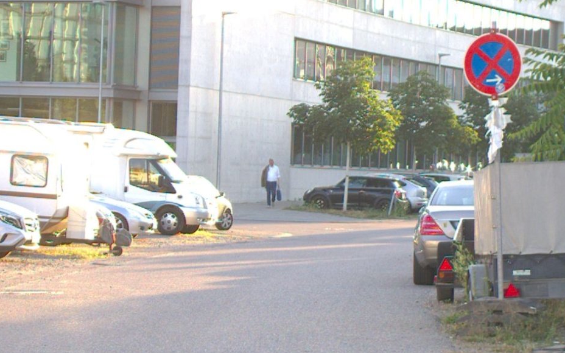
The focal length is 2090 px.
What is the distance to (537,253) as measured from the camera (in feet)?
66.5

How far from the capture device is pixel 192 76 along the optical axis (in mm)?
77225

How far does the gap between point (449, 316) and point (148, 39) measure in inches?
2200

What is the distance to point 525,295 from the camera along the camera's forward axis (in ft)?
66.6

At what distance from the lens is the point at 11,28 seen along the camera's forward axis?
255 feet

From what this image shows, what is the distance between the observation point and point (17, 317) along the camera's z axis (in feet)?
70.2

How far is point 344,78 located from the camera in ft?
247

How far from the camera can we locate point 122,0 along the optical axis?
2958 inches

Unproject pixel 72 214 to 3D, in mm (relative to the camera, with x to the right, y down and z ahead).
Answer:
(-3922, 712, 38953)

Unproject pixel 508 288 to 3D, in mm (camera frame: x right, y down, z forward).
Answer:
(2231, 1098, 20726)

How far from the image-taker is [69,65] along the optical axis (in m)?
76.4

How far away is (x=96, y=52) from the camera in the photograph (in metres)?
76.0

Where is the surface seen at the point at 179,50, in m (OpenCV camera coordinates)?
(-3.80, -4.67, 77.40)
